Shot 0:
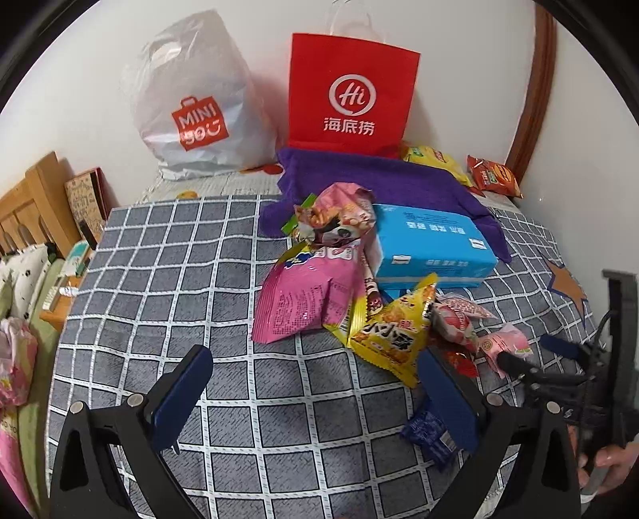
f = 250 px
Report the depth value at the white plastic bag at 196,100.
The camera is 28.4 centimeters from the white plastic bag at 196,100.
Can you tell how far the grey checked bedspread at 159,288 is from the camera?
The camera is 23.4 centimeters from the grey checked bedspread at 159,288.
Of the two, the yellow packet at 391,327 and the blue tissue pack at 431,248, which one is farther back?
The blue tissue pack, it's more distant.
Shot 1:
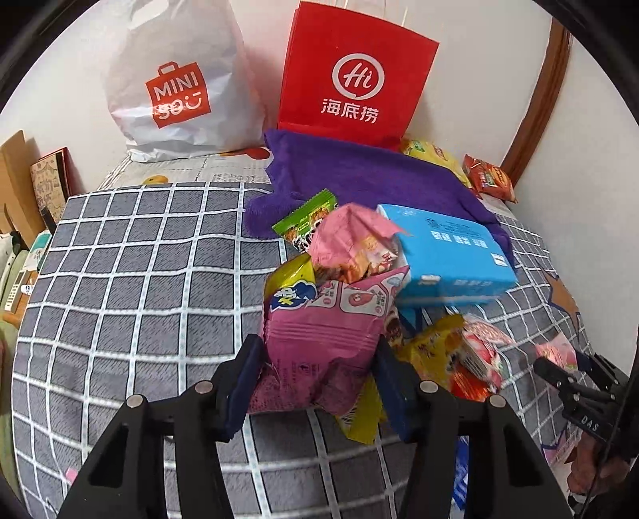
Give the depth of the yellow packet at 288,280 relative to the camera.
Estimated at 12.8 centimeters.
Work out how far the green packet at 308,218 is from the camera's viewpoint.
20.2 centimeters.
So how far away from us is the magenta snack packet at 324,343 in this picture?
10.1 centimeters.
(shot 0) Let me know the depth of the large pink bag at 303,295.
Somewhere near 19.3 centimeters.
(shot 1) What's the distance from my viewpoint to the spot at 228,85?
Roughly 24.2 centimeters.
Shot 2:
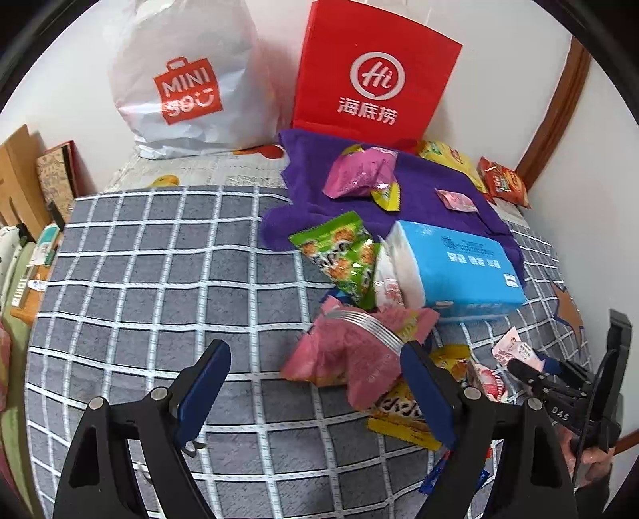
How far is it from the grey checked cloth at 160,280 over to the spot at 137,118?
About 26.7 centimeters, straight-line.
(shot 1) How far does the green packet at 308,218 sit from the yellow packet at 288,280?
About 9.0 centimeters apart.
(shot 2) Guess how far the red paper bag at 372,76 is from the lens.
26.7 centimeters.
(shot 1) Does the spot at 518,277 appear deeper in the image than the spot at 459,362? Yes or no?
yes
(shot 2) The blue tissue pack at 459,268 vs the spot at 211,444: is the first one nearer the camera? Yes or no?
no
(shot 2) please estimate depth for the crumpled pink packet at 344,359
Roughly 14.8 centimeters from the viewpoint.
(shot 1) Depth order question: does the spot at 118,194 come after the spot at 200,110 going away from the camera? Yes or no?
no
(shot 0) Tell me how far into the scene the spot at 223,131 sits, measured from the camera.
That's 34.2 centimeters.
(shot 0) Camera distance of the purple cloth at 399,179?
43.3 centimeters or so.
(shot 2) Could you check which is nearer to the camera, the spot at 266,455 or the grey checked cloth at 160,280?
The nearer one is the spot at 266,455.
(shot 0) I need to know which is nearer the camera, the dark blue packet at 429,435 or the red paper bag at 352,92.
That would be the dark blue packet.
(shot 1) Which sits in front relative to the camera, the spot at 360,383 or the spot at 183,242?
The nearer one is the spot at 360,383.
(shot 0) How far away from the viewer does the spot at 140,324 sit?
Around 20.1 centimeters.
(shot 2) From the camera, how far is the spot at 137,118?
Somewhere near 23.0 centimeters.
